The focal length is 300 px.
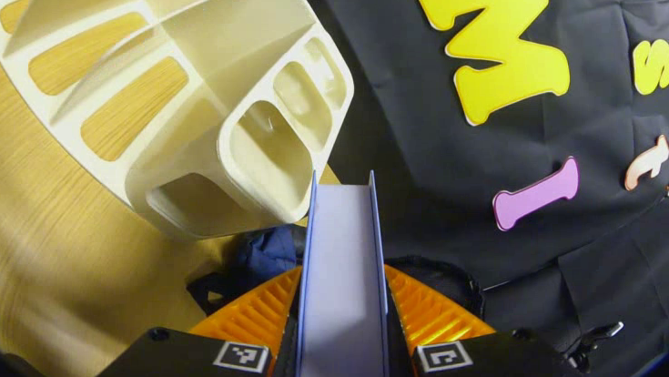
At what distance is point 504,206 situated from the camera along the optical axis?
65.9cm

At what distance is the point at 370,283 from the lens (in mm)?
122

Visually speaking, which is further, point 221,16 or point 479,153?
point 479,153

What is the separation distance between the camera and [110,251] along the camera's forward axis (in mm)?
179

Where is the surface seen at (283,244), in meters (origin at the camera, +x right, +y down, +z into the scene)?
(-0.062, 0.078, 0.341)

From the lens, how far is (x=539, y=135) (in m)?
0.554

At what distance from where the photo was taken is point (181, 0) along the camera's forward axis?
23.1 cm

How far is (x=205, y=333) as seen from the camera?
3.34 inches

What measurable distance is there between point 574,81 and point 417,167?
0.468 m

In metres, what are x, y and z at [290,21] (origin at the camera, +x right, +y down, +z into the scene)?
(-0.051, -0.209, 0.268)

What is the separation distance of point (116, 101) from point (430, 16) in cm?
52.5

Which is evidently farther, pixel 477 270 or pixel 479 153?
pixel 477 270

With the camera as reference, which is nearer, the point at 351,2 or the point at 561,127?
the point at 351,2

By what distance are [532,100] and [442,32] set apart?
0.887 feet

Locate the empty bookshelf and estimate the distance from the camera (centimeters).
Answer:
(167,57), 27.0 centimeters

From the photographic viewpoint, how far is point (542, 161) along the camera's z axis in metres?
0.591

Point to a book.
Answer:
[342, 310]

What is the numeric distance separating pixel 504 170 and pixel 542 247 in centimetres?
35.3

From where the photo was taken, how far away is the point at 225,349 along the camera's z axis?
0.071 metres
